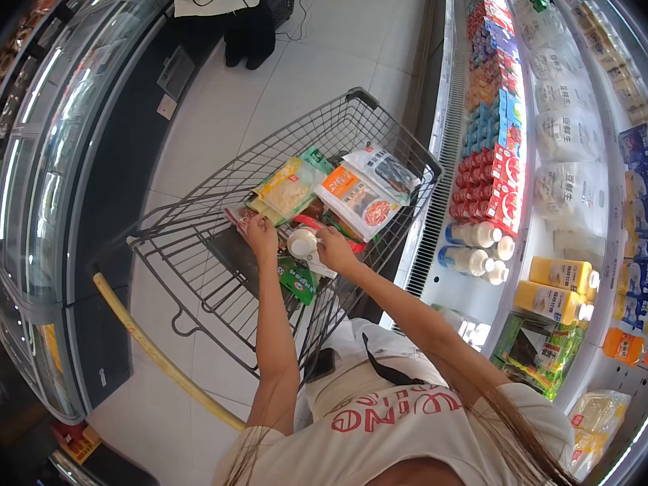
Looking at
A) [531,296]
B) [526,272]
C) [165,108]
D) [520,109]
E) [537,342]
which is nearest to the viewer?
[537,342]

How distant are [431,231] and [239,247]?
68.2 centimetres

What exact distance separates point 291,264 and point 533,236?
770mm

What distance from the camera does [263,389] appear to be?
32.6 centimetres

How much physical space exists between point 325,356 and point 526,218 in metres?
0.689

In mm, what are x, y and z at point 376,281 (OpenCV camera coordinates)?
(96, 70, 447)

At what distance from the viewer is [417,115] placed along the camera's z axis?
1.144 meters

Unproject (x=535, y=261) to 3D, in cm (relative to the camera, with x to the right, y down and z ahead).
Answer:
(61.2, 5.4, 52.8)

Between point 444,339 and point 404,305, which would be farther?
point 404,305

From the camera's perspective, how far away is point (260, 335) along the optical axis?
43.0 centimetres

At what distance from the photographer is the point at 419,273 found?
2.943 feet

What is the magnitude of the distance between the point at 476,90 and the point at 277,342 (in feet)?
3.841

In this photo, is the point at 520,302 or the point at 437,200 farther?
the point at 437,200

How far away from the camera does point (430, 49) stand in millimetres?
1086

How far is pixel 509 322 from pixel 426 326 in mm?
411

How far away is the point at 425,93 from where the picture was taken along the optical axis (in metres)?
1.106

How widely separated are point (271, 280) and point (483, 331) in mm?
690

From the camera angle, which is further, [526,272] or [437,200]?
[437,200]

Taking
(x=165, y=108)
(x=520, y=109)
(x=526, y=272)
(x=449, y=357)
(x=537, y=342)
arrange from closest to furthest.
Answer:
(x=449, y=357) → (x=537, y=342) → (x=526, y=272) → (x=520, y=109) → (x=165, y=108)

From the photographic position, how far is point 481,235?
0.645 m

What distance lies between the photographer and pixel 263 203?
28.78 inches

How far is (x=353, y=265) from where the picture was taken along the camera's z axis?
48.6cm

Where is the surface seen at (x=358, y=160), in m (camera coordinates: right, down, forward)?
(0.107, -0.260, 0.751)
